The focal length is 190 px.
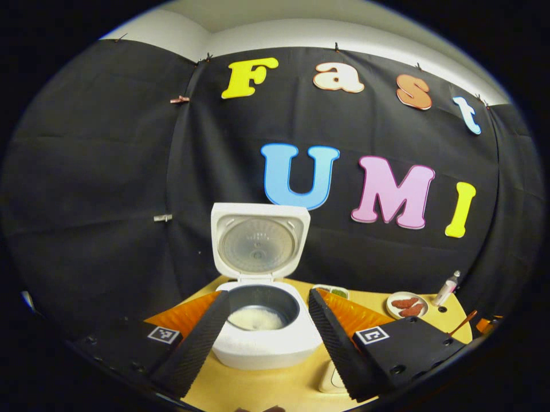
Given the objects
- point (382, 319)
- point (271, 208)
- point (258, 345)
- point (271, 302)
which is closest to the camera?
point (382, 319)

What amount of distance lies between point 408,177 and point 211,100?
1032mm

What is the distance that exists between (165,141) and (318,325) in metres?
1.001

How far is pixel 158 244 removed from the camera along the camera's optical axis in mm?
801

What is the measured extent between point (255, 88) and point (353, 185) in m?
0.706

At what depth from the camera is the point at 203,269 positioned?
91.5 centimetres

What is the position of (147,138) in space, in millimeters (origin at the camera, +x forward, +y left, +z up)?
(661, 599, 374)

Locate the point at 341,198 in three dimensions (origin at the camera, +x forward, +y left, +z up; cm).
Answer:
(70.7, -26.8, 3.6)

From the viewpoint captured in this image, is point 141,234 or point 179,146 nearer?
point 141,234

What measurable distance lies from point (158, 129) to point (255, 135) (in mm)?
496

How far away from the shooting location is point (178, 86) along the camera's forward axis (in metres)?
0.706

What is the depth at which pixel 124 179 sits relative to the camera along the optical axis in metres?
0.599

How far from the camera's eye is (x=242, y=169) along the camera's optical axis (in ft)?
2.648

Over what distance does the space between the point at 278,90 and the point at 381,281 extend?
1.110m

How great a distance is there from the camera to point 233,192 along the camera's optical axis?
81.1 cm

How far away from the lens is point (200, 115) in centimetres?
78.7

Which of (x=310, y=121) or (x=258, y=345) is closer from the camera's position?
(x=258, y=345)

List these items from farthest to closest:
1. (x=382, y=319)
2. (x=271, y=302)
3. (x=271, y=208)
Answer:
(x=271, y=302), (x=271, y=208), (x=382, y=319)

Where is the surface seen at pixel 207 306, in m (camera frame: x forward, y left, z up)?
(0.107, 0.048, -0.082)

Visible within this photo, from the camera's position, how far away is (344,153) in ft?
2.246

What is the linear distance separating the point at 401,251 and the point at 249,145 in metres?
0.855

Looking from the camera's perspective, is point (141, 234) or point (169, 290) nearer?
point (141, 234)

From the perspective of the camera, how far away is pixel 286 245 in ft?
1.560
